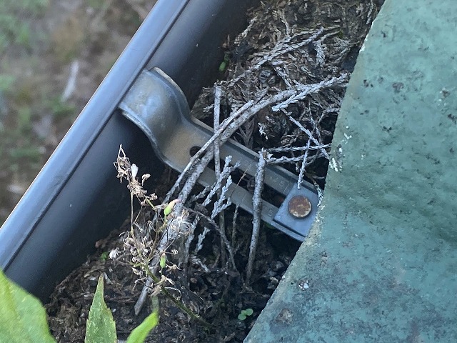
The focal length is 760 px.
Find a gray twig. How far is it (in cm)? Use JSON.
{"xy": [255, 211], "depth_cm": 39.0}
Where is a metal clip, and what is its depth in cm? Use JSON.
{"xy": [191, 133], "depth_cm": 40.7}
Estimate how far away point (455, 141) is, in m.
0.310
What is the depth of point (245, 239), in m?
0.408
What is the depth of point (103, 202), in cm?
38.9
